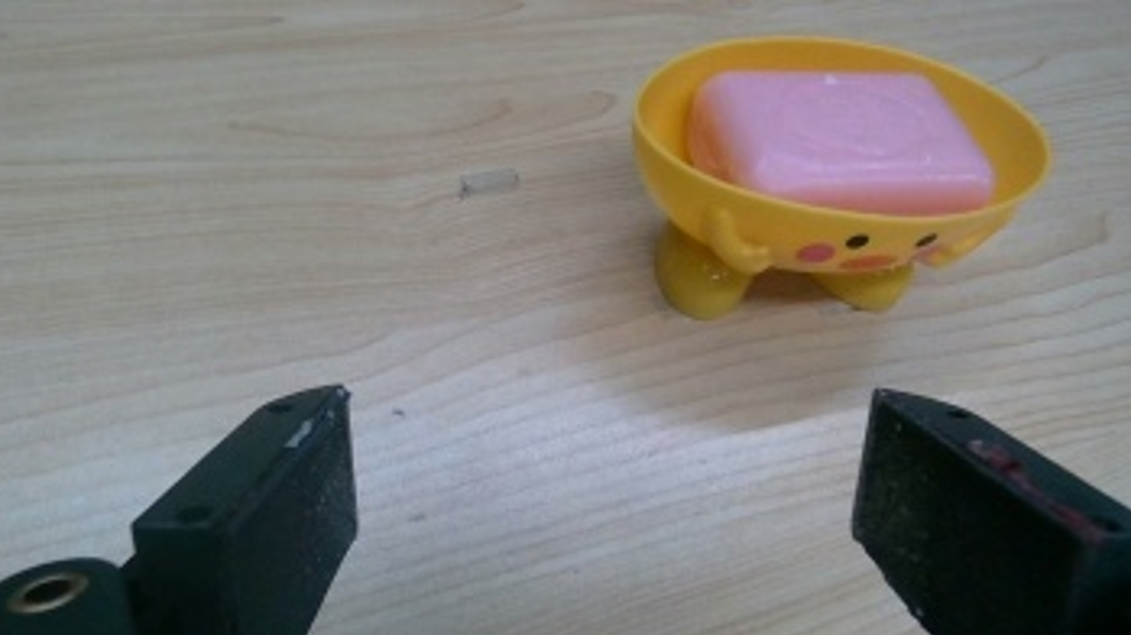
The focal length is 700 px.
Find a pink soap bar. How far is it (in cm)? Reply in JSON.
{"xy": [850, 140], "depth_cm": 19.2}
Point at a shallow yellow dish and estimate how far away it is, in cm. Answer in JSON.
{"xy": [740, 231], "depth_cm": 18.4}
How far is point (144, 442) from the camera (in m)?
0.176
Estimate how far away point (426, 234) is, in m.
0.224
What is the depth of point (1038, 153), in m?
0.203
